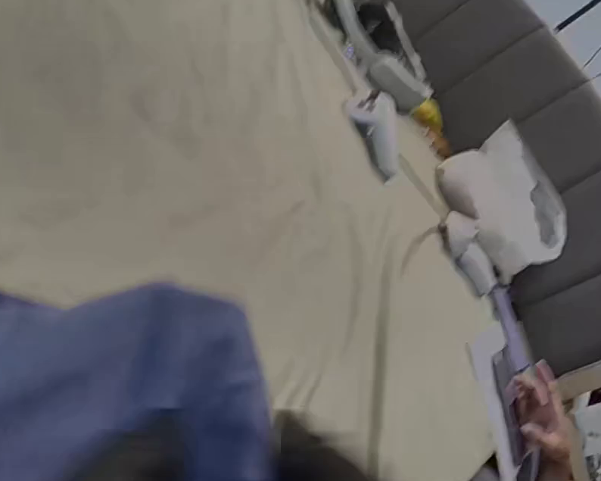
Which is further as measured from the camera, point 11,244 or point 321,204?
point 321,204

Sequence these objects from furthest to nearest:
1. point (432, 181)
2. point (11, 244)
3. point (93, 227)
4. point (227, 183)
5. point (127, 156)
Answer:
1. point (432, 181)
2. point (227, 183)
3. point (127, 156)
4. point (93, 227)
5. point (11, 244)

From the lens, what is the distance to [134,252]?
0.724 feet

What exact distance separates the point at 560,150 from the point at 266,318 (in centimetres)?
74.2

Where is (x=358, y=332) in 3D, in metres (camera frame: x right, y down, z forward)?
(0.048, 0.075, 0.346)

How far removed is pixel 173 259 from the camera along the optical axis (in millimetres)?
240

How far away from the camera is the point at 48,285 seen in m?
0.17

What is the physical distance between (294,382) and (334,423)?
45mm

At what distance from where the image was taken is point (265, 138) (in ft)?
1.24

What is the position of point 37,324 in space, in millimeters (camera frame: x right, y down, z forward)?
(-109, 36, 155)

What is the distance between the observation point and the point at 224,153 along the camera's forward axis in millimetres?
325

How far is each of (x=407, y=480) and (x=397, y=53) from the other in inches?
28.56

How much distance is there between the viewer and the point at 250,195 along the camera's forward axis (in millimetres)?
323

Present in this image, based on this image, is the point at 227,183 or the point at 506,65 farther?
the point at 506,65

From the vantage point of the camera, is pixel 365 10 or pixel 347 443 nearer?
pixel 347 443

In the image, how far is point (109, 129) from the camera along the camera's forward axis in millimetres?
246

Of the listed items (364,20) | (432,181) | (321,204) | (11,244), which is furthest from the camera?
(364,20)

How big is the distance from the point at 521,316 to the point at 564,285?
10.3 cm

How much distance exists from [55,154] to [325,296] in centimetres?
21.9

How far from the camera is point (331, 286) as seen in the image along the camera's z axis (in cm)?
34.8

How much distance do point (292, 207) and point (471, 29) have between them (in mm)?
790

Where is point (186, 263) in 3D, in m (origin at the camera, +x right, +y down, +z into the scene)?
(-0.067, 0.014, 0.246)

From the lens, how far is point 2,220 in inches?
6.65
